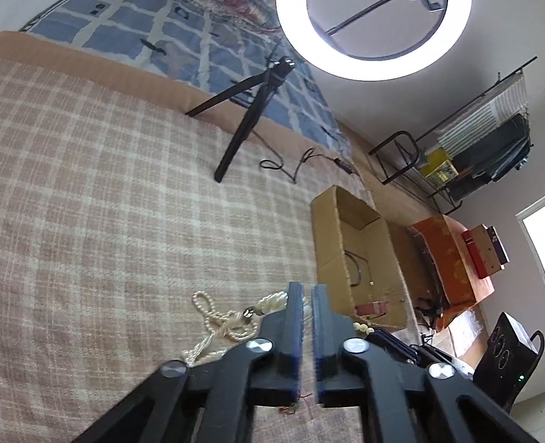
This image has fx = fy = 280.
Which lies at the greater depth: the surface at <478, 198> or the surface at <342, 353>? surface at <478, 198>
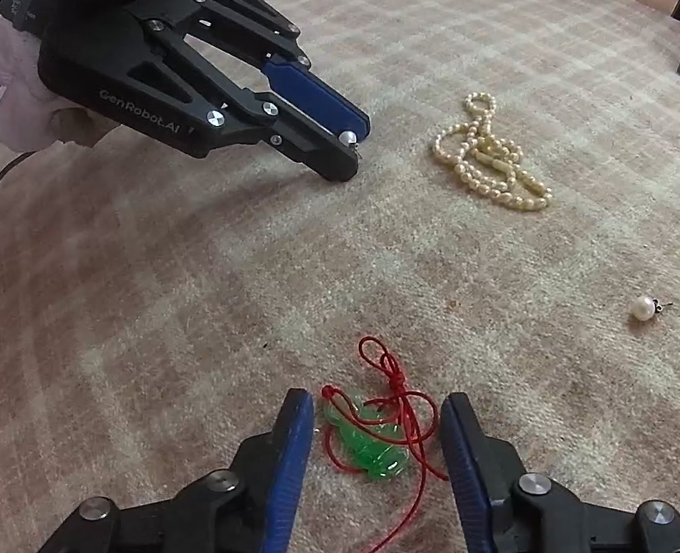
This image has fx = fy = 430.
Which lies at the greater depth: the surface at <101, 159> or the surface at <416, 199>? surface at <101, 159>
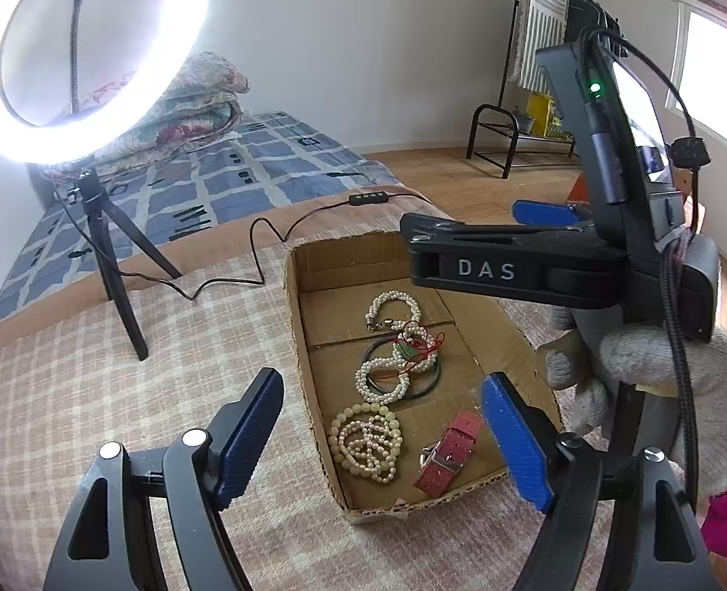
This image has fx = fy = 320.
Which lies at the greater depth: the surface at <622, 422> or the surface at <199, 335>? surface at <199, 335>
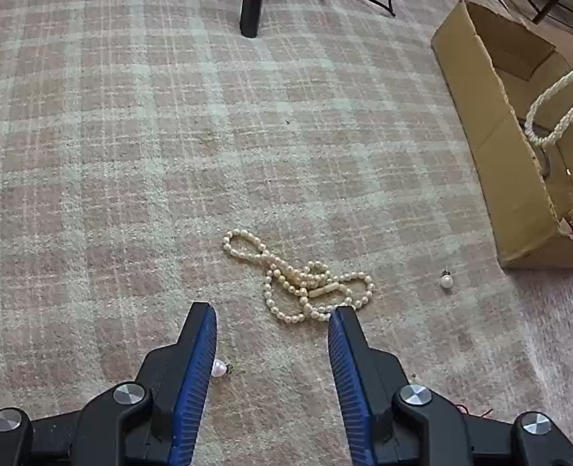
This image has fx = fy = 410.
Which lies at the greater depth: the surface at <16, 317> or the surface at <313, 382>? surface at <313, 382>
